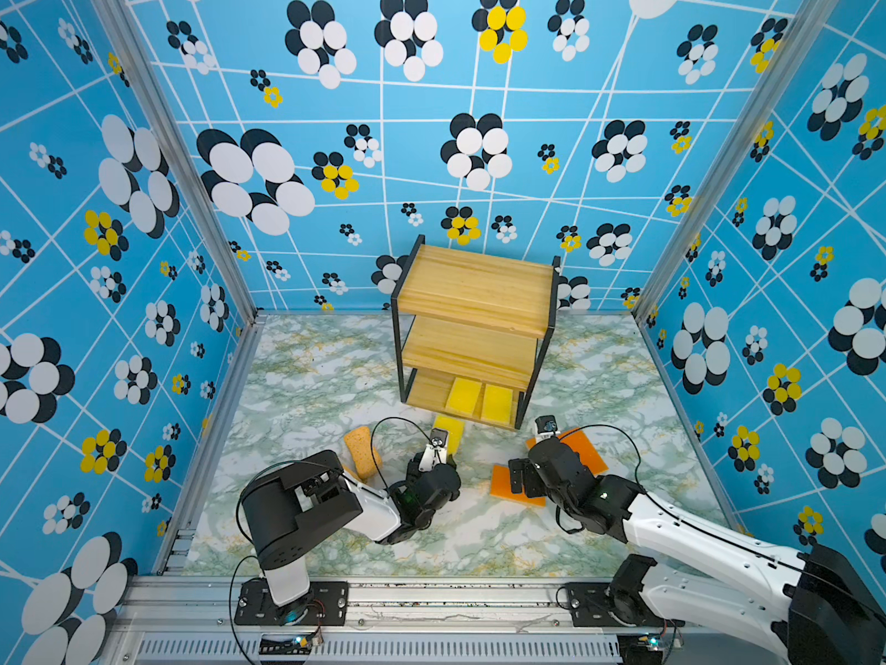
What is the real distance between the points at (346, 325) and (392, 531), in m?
0.677
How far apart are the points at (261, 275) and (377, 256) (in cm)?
34.4
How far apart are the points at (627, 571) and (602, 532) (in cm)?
16.1
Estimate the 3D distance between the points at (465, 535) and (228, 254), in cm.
91.4
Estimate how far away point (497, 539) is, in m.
0.828
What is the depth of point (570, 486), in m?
0.625
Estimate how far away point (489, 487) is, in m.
0.892
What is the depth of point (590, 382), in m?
1.070
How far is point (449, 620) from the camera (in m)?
0.739
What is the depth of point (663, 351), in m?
1.171
